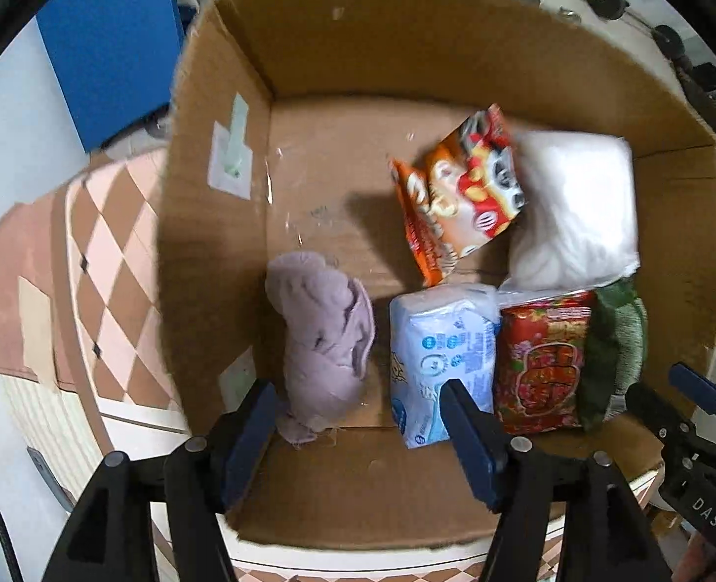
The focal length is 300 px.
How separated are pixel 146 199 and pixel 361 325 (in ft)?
0.635

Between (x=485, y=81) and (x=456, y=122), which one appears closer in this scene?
(x=485, y=81)

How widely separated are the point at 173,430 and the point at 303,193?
0.234 meters

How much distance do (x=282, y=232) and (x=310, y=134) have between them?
6.7cm

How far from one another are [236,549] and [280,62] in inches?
18.32

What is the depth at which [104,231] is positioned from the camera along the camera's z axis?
7.47 inches

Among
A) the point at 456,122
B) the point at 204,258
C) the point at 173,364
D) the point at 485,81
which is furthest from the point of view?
the point at 456,122

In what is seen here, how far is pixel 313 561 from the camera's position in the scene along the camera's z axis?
0.811ft

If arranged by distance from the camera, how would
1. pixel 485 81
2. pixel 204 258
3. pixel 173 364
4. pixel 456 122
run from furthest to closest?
pixel 456 122, pixel 485 81, pixel 204 258, pixel 173 364

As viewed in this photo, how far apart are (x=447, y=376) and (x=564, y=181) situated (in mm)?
124

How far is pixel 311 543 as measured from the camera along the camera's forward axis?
0.360 ft

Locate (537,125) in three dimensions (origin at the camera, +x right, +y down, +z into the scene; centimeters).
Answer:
(13.2, -12.4, 17.1)

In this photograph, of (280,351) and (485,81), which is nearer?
(485,81)

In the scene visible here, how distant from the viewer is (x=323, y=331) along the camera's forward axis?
150mm

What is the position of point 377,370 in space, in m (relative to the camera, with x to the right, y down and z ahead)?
(0.014, 0.054, 0.202)

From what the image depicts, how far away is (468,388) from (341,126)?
0.175 metres

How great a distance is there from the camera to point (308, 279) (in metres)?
0.145

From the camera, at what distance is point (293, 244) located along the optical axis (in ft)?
0.619

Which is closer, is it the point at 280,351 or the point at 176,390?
the point at 176,390

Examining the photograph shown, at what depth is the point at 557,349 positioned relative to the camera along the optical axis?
0.547 feet

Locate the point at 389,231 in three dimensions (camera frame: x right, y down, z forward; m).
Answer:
(0.020, -0.037, 0.188)

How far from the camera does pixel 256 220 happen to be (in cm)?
16.5

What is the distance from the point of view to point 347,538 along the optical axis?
11.3 cm
